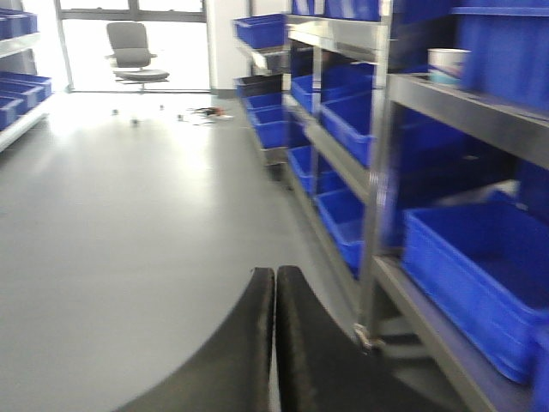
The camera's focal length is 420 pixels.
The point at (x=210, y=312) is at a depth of 61.0in.
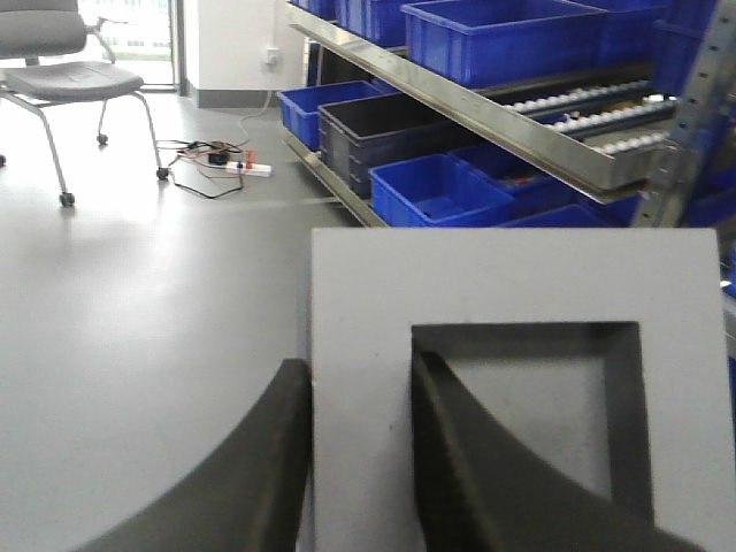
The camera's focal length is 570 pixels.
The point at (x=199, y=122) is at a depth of 127.5in.
